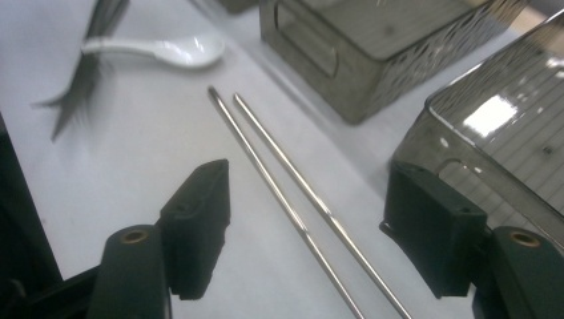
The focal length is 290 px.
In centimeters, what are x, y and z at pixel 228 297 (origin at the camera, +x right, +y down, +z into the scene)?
(-3.5, 9.1, 19.0)

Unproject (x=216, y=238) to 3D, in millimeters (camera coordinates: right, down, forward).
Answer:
(-19, 22, 82)

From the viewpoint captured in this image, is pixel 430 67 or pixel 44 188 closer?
pixel 44 188

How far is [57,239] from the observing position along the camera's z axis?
0.667ft

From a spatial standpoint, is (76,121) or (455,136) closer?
(455,136)

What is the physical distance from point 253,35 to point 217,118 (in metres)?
0.118

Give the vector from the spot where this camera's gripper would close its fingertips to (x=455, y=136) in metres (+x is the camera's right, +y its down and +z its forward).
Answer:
(0.092, -0.020, 0.054)

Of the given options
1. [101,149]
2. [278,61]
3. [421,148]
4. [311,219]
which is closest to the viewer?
[421,148]

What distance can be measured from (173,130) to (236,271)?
132 millimetres

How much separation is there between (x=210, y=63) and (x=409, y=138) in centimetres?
20.3

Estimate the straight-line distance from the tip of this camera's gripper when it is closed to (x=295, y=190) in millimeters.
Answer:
118

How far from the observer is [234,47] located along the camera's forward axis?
30.6cm

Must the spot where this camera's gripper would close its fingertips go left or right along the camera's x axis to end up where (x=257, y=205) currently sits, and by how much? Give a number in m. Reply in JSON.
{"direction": "left", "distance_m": 0.027}

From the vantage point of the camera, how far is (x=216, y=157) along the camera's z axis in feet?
0.790

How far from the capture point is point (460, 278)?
0.231 feet

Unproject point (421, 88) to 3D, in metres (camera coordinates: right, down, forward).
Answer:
(0.138, -0.071, 0.285)

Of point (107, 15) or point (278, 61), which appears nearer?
point (278, 61)

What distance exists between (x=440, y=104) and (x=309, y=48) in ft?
0.379

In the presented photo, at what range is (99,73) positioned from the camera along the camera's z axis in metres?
0.281

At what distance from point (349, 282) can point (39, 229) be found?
9.39 inches

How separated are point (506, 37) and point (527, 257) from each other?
37.9 cm

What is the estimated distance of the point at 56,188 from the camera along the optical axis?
0.222m

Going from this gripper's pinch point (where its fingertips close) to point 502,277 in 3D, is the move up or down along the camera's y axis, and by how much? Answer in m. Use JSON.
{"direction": "down", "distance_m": 0.017}

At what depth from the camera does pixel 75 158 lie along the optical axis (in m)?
0.235

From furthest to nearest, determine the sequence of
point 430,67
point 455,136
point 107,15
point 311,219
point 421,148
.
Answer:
point 107,15
point 430,67
point 311,219
point 421,148
point 455,136

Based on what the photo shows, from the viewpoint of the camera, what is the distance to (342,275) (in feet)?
0.653

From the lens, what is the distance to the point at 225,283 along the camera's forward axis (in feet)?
0.636
